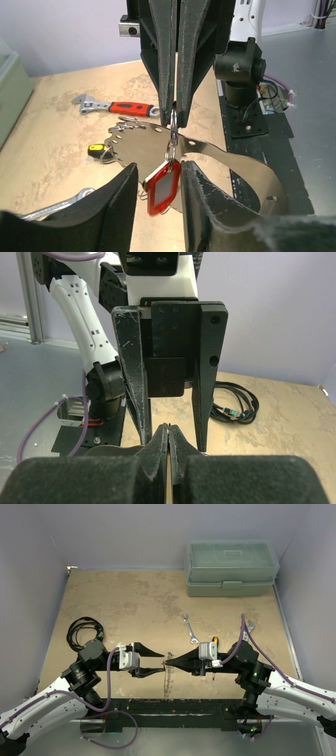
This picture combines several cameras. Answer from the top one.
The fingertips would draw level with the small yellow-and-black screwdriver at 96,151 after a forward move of 8 inches.
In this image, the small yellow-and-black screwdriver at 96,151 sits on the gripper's left.
